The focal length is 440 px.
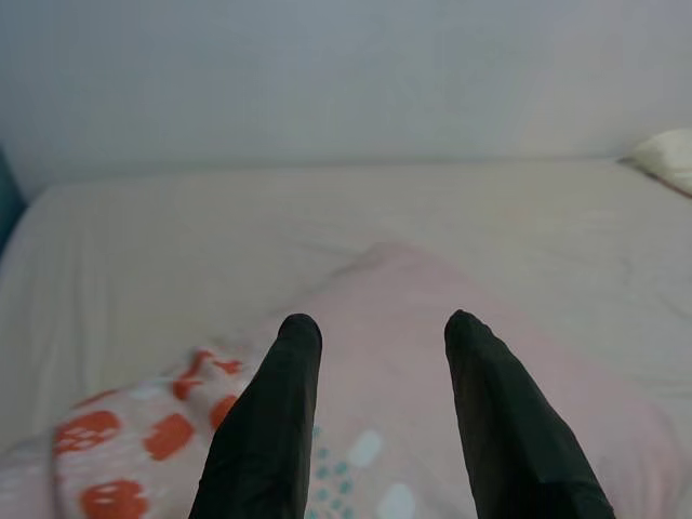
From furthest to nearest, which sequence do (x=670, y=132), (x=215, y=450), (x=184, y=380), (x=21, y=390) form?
(x=670, y=132) → (x=21, y=390) → (x=184, y=380) → (x=215, y=450)

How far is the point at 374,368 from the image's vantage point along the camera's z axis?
313 millimetres

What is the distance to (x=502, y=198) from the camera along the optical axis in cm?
80.0

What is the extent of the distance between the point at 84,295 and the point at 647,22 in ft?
3.502

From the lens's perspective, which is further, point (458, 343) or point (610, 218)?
point (610, 218)

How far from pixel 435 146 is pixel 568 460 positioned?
858 millimetres

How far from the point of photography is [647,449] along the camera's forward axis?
0.310 meters

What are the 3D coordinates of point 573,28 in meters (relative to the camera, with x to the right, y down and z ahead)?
(0.416, -0.424, 0.804)

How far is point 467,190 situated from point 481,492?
0.781 m

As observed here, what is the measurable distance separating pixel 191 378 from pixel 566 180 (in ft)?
2.636

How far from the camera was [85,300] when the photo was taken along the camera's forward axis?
524mm

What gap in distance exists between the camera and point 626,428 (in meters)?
0.313

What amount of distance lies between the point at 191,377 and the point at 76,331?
29.8 centimetres

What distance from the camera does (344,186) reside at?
0.791m

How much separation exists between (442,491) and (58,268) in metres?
0.533

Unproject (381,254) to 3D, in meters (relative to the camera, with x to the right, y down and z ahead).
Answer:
(0.035, -0.005, 0.466)

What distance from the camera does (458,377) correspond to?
0.091 m

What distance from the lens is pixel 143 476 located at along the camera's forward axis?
231 mm

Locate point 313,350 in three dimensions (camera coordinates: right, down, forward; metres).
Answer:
(-0.007, 0.018, 0.088)

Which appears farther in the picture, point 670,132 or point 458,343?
point 670,132

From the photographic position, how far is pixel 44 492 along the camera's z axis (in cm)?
22.1

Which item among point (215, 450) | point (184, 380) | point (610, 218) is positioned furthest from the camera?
point (610, 218)
